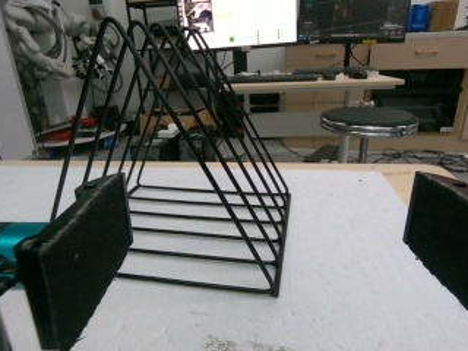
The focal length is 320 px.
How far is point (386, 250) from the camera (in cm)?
26.2
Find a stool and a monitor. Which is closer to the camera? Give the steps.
Stool: at (366, 122), depth ≈ 100.8 cm
Monitor: at (335, 21), depth ≈ 166.1 cm
Depths: 100.8 < 166.1
Closer to the camera: stool
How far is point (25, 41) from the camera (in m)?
2.306
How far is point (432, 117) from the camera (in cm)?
238.7
